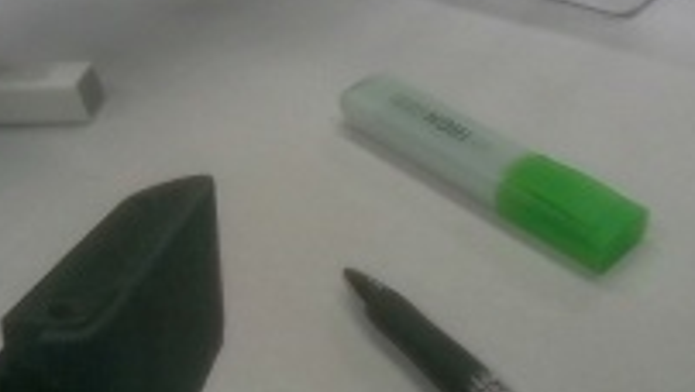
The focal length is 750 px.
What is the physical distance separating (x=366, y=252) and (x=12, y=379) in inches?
6.73

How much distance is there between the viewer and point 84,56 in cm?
36.2

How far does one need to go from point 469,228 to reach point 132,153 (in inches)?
5.44

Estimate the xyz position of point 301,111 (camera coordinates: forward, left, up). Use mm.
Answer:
(297, 18, 34)

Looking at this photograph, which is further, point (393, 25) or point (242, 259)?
point (393, 25)

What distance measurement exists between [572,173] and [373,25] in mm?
149

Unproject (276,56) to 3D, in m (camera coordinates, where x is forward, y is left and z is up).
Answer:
(0.333, 0.030, 0.062)

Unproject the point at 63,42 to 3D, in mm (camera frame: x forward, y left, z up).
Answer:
(376, 139, 76)

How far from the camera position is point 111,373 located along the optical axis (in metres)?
0.067

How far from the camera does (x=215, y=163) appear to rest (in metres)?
0.281

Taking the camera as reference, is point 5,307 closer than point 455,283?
No

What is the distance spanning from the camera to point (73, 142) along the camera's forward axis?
30.7 centimetres

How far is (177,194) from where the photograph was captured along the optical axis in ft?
0.301

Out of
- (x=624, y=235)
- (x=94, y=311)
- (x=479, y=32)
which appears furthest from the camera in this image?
(x=479, y=32)

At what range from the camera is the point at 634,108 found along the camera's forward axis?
266 mm

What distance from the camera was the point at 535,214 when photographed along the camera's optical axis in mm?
220

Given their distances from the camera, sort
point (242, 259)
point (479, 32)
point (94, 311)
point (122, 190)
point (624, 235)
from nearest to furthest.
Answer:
point (94, 311) → point (624, 235) → point (242, 259) → point (122, 190) → point (479, 32)

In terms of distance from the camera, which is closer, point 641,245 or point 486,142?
point 641,245

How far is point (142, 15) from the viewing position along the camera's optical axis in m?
0.385

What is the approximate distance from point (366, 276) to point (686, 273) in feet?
0.298

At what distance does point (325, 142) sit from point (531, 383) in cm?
12.6

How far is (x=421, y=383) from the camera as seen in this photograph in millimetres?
195

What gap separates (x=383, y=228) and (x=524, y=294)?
5.2 cm
